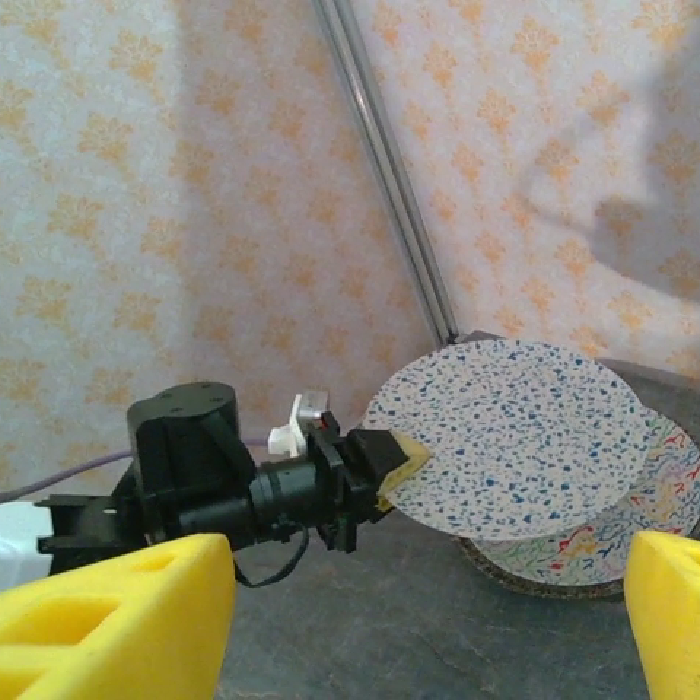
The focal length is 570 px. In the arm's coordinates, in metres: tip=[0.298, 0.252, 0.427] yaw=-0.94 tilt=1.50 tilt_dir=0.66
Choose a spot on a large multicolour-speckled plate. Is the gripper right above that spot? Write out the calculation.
Large multicolour-speckled plate: at (533, 430)
Going straight down, the gripper lands: below the image
Offset right in the image ~ 0.018 m
Offset up in the image ~ 0.333 m
Image right, in the arm's axes = (cos(yaw), sin(yaw)) = (cos(-0.94), sin(-0.94)) = (0.590, -0.808)
Image up, in the arm's axes = (-sin(yaw), cos(yaw)) = (0.808, 0.590)
Move = offset right * image right + offset up * image up = 0.018 * (0.590, -0.808) + 0.333 * (0.808, 0.590) = (0.280, 0.182) m
New position = tip + move = (0.298, 0.252) + (0.280, 0.182) = (0.578, 0.434) m
Distance to move = sqrt(0.280**2 + 0.182**2) = 0.334 m
Lined up (within 0.02 m)? 0.334 >= 0.02, so no
